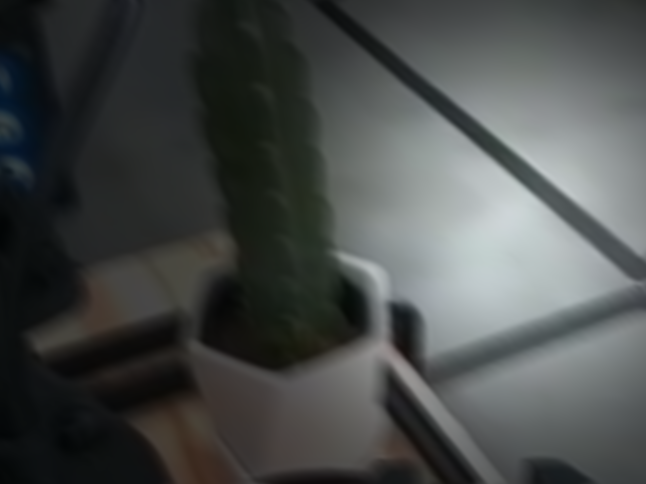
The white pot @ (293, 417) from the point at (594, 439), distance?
1.39 meters

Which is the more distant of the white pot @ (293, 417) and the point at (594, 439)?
the point at (594, 439)

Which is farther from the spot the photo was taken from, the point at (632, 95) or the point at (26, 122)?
the point at (632, 95)

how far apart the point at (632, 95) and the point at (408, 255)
1.06 meters

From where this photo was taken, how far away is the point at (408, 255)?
2.43 meters

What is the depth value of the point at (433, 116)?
2.97 meters

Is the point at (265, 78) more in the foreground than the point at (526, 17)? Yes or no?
yes

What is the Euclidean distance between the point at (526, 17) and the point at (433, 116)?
0.74 meters

